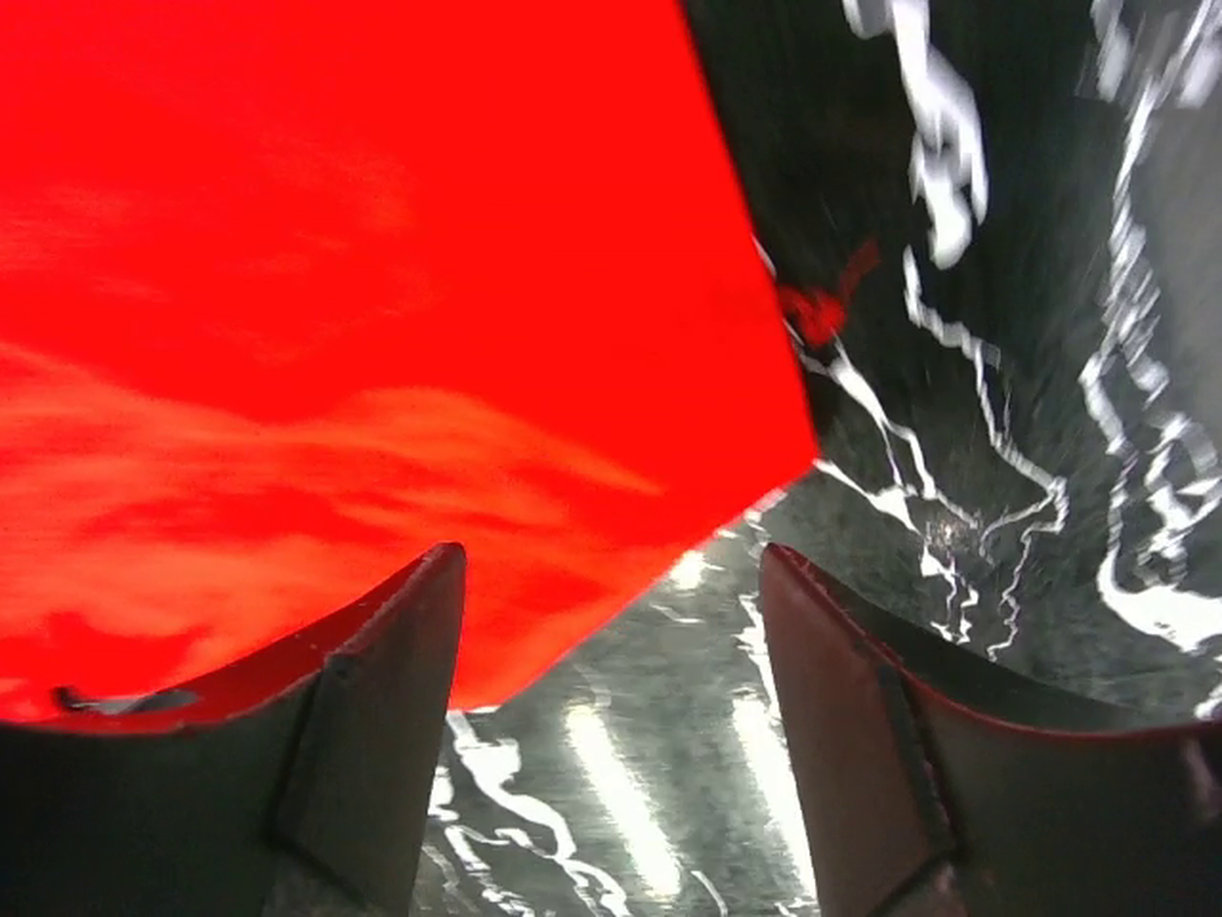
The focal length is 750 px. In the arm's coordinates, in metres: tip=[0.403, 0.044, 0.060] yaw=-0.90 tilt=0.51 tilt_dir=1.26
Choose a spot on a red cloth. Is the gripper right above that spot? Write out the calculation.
Red cloth: pixel (375, 281)
Where the gripper would land: (670, 459)
Offset right in the image ≈ -0.079 m
Offset up in the image ≈ 0.042 m
Image right, in the arm's axes = (cos(yaw), sin(yaw)) = (cos(-0.90), sin(-0.90)) = (0.622, -0.783)
Image up, in the arm's axes = (-sin(yaw), cos(yaw)) = (0.783, 0.622)
Move = offset right × image right + offset up × image up = -0.079 × (0.622, -0.783) + 0.042 × (0.783, 0.622) = (-0.016, 0.088) m
Goal = tip + move = (0.403, 0.044) + (-0.016, 0.088) = (0.387, 0.132) m
Length of the move = √((-0.016)² + 0.088²) = 0.089 m
Lined up (within 0.02 m)? 0.089 ≥ 0.02, so no
